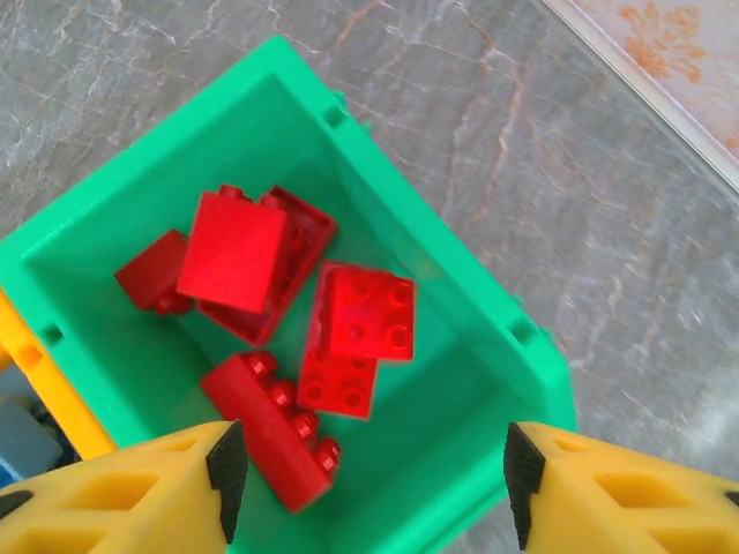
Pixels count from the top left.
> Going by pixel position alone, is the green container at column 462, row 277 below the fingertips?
No
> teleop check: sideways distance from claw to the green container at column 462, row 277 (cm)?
Right: 2.7 centimeters
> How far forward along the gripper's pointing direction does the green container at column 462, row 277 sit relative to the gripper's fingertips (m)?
~0.055 meters
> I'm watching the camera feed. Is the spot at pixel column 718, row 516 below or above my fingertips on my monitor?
Below
